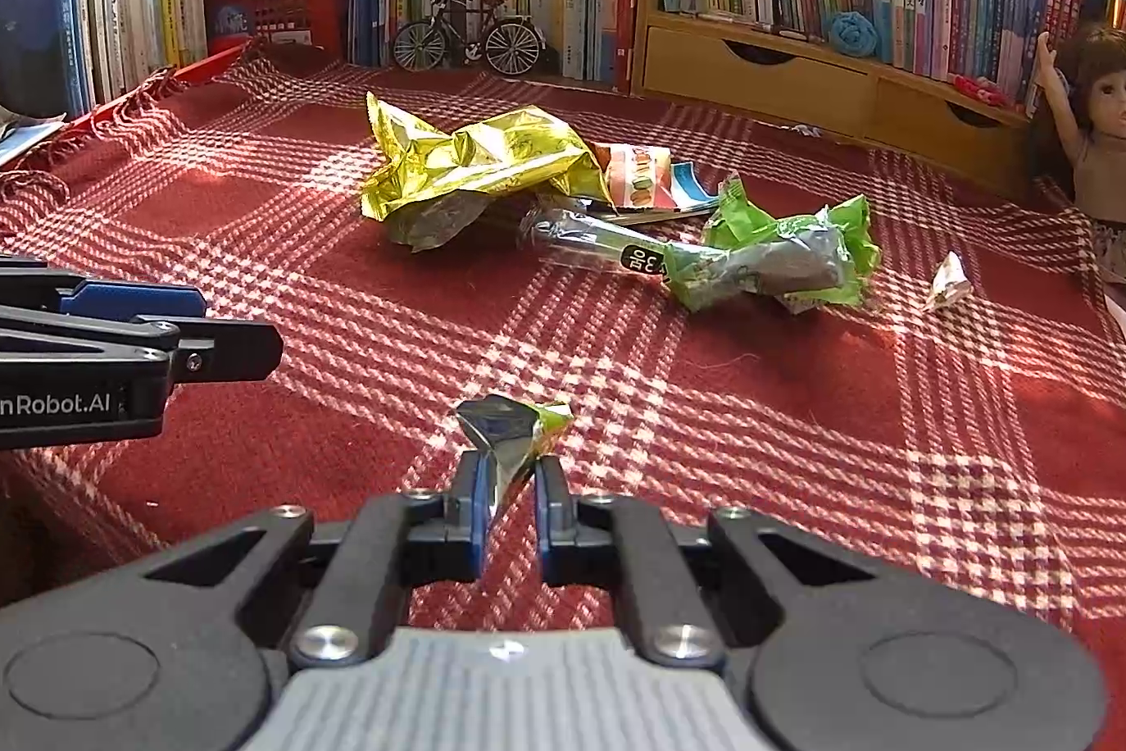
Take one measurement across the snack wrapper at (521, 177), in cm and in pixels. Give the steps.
Actual span ≈ 13.6 cm
Edge pixels: (374, 170), (604, 181)
Span in pixels = √((604 - 374)² + (181 - 170)²) = 230 px
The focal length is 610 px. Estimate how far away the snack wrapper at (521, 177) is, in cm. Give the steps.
Depth = focal length × actual span / span in pixels = 610 × 13.6 / 230 = 36.1 cm
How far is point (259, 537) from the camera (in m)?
0.079
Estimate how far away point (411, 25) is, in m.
0.638
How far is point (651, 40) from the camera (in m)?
0.576
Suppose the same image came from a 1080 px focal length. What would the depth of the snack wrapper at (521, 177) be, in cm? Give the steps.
Depth = focal length × actual span / span in pixels = 1080 × 13.6 / 230 = 63.9 cm
